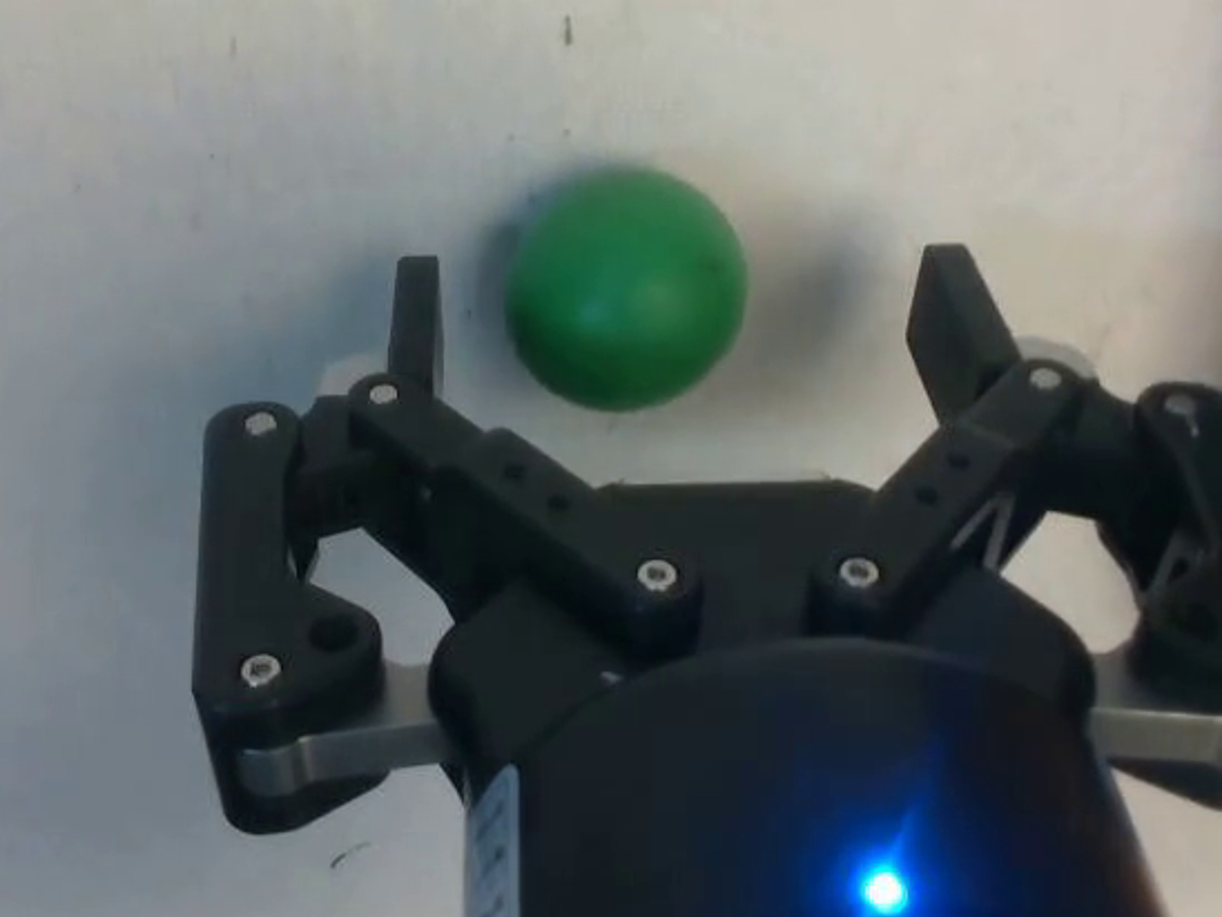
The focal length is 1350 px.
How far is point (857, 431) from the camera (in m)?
0.290
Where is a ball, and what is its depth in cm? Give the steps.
Pixel: (625, 304)
Endpoints: (538, 378), (713, 203)
Size in pixels = sqrt((713 - 538)^2 + (378 - 203)^2) = 247 px
True size: about 4.2 cm
Distance = focal length * true size / size in pixels = 1350 * 4.2 / 247 = 23.0 cm
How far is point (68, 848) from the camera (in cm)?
37.3
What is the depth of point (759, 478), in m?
0.296
